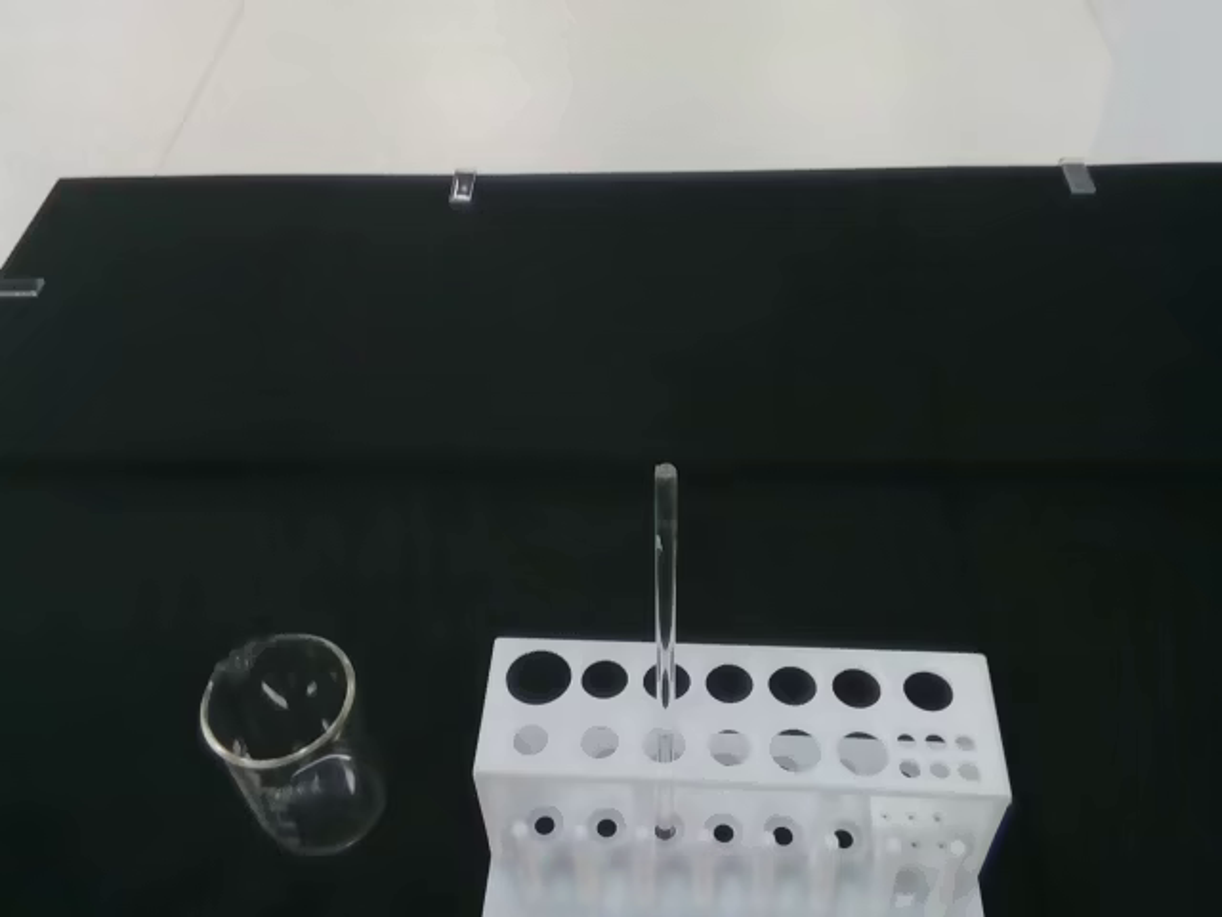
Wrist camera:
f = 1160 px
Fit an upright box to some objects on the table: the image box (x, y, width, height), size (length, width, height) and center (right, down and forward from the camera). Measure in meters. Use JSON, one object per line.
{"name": "glass beaker", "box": [199, 634, 187, 220], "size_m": [0.069, 0.066, 0.098], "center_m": [-0.148, 0.138, 0.555]}

